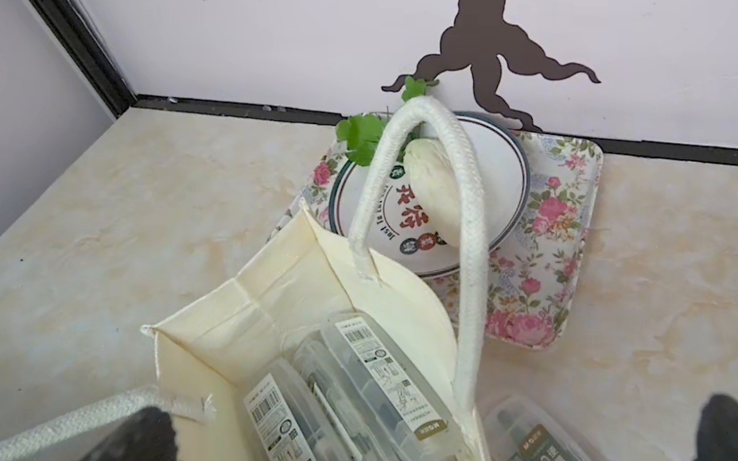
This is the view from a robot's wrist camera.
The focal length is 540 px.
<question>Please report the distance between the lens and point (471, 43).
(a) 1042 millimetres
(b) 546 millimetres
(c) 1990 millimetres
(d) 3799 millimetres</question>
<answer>b</answer>
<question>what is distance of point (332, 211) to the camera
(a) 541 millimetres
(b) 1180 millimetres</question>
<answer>a</answer>
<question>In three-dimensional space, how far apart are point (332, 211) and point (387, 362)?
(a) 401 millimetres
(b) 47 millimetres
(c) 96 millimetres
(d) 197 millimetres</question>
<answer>d</answer>
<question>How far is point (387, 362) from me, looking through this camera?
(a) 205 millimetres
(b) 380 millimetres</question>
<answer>b</answer>
